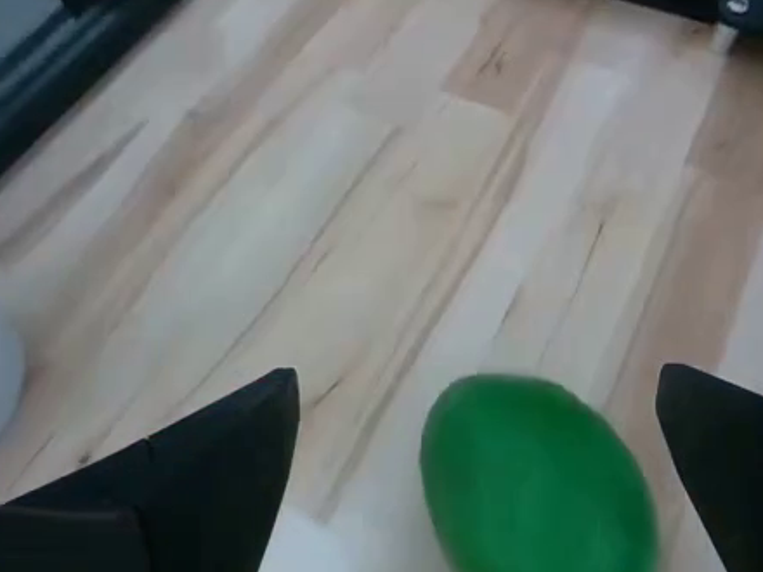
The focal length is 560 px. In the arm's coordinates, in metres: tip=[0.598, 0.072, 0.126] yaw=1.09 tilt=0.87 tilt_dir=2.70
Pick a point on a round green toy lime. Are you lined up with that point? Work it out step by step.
Round green toy lime: at (534, 486)
Going straight down, the gripper lands at: (471, 465)
Gap right in the picture ≈ 0.018 m
Gap up in the picture ≈ -0.006 m
Picture right, in the arm's axes = (cos(yaw), sin(yaw)) = (cos(1.09), sin(1.09)) = (0.462, 0.887)
Picture up, in the arm's axes = (-sin(yaw), cos(yaw)) = (-0.887, 0.462)
Move = gap right · picture right + gap up · picture up = 0.018 · (0.462, 0.887) + (-0.006) · (-0.887, 0.462) = (0.014, 0.013) m
Goal = tip + move = (0.598, 0.072) + (0.014, 0.013) = (0.612, 0.085) m
Length of the move = √(0.014² + 0.013²) = 0.019 m
Lined up (within 0.02 m)? 0.019 < 0.02, so yes
